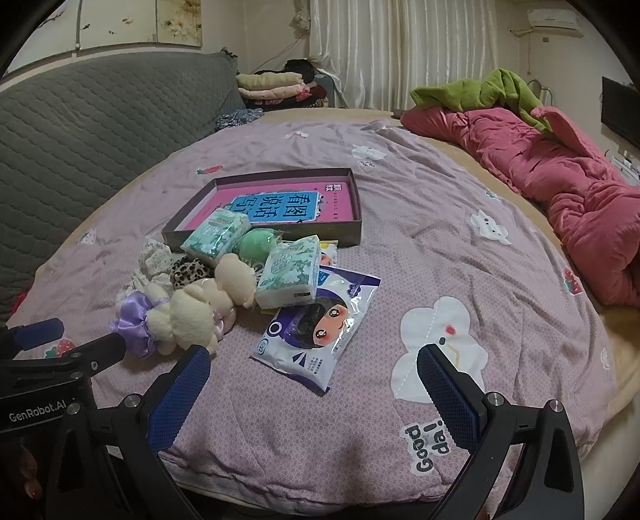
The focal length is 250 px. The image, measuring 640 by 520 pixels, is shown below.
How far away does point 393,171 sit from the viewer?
1.749 ft

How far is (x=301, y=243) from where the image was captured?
0.836 ft

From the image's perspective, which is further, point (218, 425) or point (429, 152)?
point (429, 152)

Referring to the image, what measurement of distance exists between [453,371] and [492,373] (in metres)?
0.163

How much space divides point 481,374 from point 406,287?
125mm

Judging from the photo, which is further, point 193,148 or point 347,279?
point 193,148

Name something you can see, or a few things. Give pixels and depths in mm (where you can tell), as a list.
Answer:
- green garment [481,92]: 710 mm
- shallow box [358,208]: 346 mm
- wipes pouch [320,325]: 203 mm
- pink quilt [561,180]
- purple bow [136,324]: 171 mm

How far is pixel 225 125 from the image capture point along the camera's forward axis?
1.232 meters

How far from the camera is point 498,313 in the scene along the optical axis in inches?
9.07

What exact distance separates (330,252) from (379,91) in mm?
2805

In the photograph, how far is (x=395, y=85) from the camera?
85.20 inches

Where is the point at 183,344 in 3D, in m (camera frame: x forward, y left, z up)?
(0.184, 0.119, -0.072)

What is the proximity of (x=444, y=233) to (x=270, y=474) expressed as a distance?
0.382m

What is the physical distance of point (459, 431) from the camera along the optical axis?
0.060 m

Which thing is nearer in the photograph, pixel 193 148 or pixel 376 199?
pixel 376 199

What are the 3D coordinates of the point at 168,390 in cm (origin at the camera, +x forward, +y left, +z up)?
(6.5, 5.2, -4.4)

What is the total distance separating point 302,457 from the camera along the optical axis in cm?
13.6

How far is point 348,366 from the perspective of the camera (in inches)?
7.69
